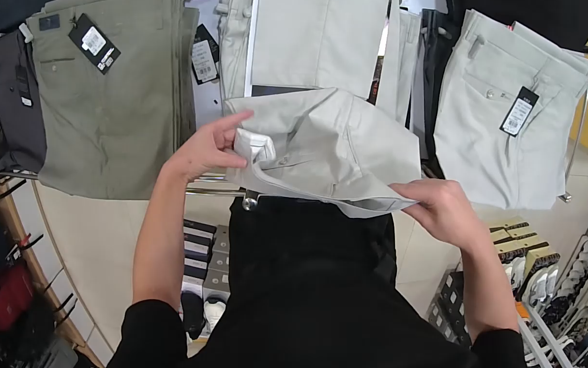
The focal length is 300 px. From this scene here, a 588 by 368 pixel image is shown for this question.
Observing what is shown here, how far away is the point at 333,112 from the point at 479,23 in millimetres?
294

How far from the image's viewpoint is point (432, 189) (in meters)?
0.326

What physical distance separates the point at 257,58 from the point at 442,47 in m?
0.358

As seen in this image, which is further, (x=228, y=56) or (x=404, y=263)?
(x=404, y=263)

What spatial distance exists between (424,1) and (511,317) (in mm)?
574

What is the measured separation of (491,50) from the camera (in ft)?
1.235

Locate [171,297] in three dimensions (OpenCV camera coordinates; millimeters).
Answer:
(-170, 159, 367)

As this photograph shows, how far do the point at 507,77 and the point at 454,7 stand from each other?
16.4cm

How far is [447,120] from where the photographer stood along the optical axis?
19.16 inches

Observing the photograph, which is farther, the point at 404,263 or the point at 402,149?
the point at 404,263

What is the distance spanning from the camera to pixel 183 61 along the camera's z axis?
444 millimetres

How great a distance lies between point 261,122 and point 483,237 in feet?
1.279

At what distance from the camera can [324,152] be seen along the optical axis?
43.0 centimetres

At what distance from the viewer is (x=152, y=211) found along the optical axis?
38.8 cm

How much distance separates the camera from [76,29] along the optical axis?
12.71 inches

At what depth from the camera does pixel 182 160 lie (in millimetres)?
403

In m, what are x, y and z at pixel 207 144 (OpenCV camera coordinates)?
(-0.124, -0.055, 0.413)

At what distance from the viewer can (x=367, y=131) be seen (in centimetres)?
47.7

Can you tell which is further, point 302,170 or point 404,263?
point 404,263

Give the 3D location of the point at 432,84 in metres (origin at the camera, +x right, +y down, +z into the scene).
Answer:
(0.272, -0.192, 0.515)

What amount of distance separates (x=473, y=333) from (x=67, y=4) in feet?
2.677
